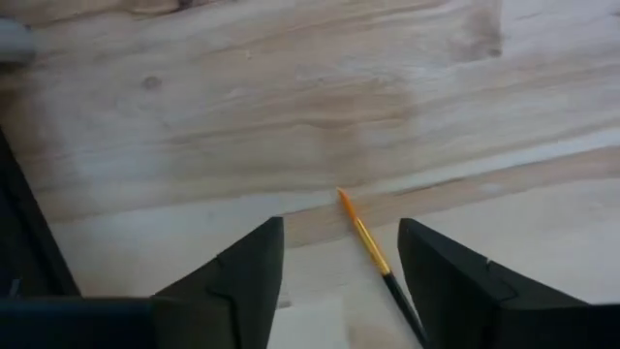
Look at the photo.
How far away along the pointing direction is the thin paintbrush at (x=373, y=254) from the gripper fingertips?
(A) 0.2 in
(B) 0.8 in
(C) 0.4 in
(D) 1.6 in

B

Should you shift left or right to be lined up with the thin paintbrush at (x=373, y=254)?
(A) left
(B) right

B

